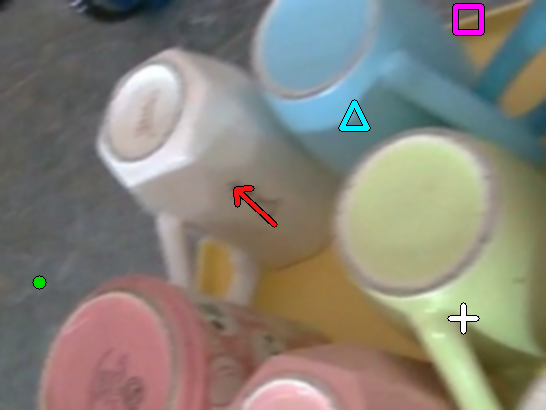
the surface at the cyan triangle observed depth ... 270 mm.
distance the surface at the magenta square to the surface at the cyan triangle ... 124 mm.
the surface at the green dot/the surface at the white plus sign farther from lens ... The surface at the green dot.
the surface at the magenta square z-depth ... 356 mm.
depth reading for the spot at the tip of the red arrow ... 312 mm.
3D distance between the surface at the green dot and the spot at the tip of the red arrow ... 252 mm.
